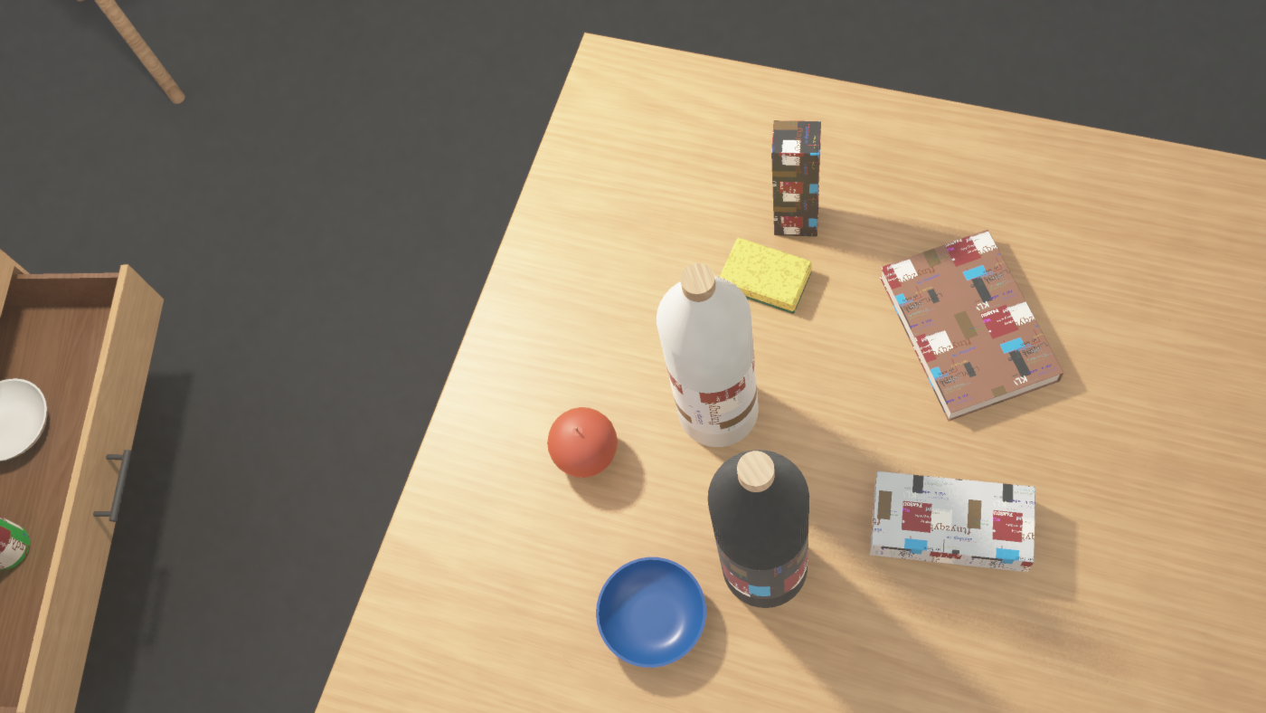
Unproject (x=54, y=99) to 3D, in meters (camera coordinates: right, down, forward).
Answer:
(-1.174, -0.520, 2.568)

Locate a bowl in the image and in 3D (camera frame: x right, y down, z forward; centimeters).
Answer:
[651, 612], at (1.9, 26.2, 129.7)

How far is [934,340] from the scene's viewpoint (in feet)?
4.458

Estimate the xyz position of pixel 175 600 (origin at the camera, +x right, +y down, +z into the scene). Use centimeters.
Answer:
(-76.0, 40.5, 210.4)

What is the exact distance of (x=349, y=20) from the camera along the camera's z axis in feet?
8.403

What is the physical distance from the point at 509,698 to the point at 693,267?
49.3cm

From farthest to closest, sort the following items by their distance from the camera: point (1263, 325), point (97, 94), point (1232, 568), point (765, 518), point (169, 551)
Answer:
point (97, 94) → point (169, 551) → point (1263, 325) → point (1232, 568) → point (765, 518)

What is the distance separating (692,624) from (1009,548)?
0.323 metres

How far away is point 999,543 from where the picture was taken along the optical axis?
124.7 cm

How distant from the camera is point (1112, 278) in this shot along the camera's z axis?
54.73 inches

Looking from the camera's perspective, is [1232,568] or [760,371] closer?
[1232,568]

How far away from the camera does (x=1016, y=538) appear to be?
1.247 meters

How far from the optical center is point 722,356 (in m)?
1.154

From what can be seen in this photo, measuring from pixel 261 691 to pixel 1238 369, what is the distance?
4.940 ft

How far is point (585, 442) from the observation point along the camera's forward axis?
131.4 cm

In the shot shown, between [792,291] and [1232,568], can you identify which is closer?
[1232,568]

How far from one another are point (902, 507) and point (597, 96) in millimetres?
642

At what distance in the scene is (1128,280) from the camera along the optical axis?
4.551ft
